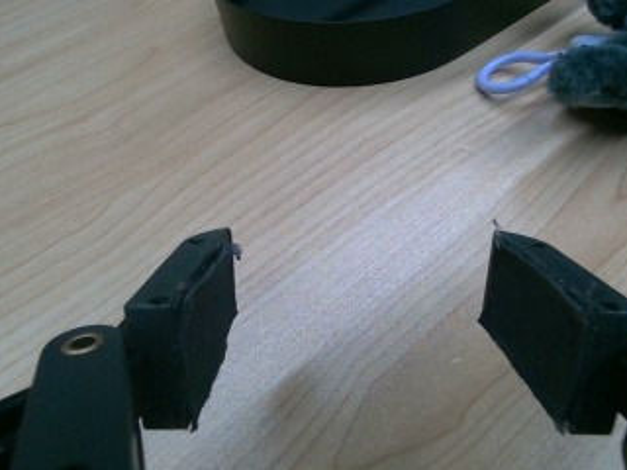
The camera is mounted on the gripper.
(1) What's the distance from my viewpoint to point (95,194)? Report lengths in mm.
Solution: 175
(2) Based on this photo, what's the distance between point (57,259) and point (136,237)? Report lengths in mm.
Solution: 29
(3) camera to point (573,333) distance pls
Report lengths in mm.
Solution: 68
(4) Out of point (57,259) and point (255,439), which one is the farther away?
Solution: point (57,259)
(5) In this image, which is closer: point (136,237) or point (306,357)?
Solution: point (306,357)
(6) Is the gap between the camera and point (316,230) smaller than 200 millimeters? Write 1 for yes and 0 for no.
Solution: 1
